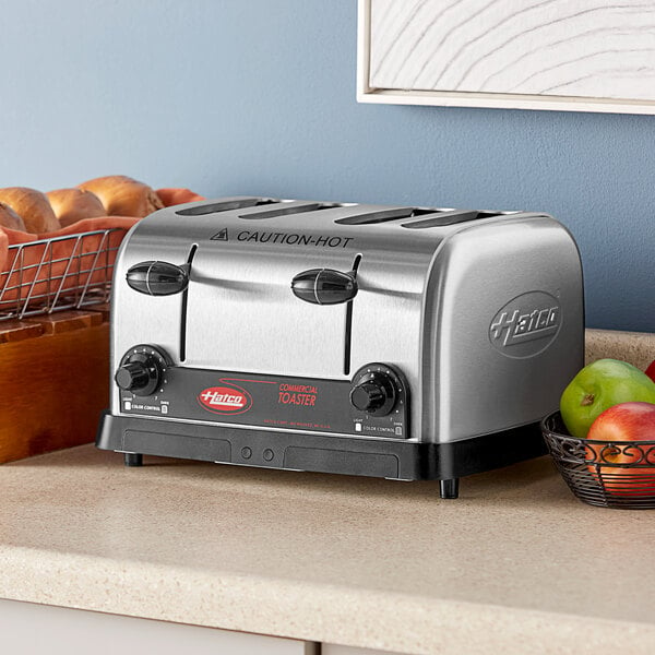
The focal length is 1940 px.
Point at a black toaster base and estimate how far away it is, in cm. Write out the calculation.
Position in the image: (319, 451)
Opposite edges: (96, 438), (542, 454)
Apparent size = sqrt((542 - 96)^2 + (454 - 438)^2) = 446 px
Physical size ≈ 37.1 cm
Depth = focal length * physical size / apparent size = 1940 * 37.1 / 446 = 161.4 cm
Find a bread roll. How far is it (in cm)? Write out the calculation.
Position in the image: (123, 195)
Opposite edges: (80, 185), (162, 206)
Apparent size = sqrt((162 - 80)^2 + (206 - 185)^2) = 85 px
Physical size ≈ 8.3 cm
Depth = focal length * physical size / apparent size = 1940 * 8.3 / 85 = 189.4 cm
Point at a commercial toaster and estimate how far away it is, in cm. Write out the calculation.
Position in the image: (342, 337)
Opposite edges: (112, 341), (581, 334)
Apparent size = sqrt((581 - 112)^2 + (341 - 334)^2) = 469 px
Physical size ≈ 39.0 cm
Depth = focal length * physical size / apparent size = 1940 * 39.0 / 469 = 161.3 cm
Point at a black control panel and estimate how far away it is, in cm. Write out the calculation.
Position in the image: (265, 397)
Opposite edges: (117, 384), (407, 408)
Apparent size = sqrt((407 - 117)^2 + (408 - 384)^2) = 291 px
Physical size ≈ 24.3 cm
Depth = focal length * physical size / apparent size = 1940 * 24.3 / 291 = 162.0 cm
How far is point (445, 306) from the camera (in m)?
1.559
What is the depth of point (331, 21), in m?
1.957
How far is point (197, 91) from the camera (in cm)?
203.2
